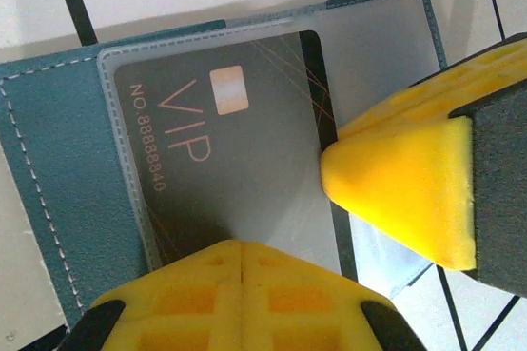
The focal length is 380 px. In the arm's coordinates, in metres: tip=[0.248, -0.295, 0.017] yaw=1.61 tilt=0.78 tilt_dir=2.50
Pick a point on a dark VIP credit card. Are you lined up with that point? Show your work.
Dark VIP credit card: pixel (233, 151)
Where the gripper would land if lowered straight down: (218, 254)
Offset right in the picture ≈ -0.002 m
Offset up in the picture ≈ 0.027 m
Picture right, in the arm's axes = (cos(yaw), sin(yaw)) = (cos(1.61), sin(1.61)) = (-0.039, 0.999)
Picture up, in the arm's axes = (-sin(yaw), cos(yaw)) = (-0.999, -0.039)
Move = offset right * picture right + offset up * picture up = -0.002 * (-0.039, 0.999) + 0.027 * (-0.999, -0.039) = (-0.027, -0.003) m
Target = tip + move = (0.248, -0.295) + (-0.027, -0.003) = (0.221, -0.298) m
Distance to move = sqrt((-0.027)^2 + (-0.003)^2) = 0.027 m
Lined up (within 0.02 m)? 0.027 >= 0.02, so no
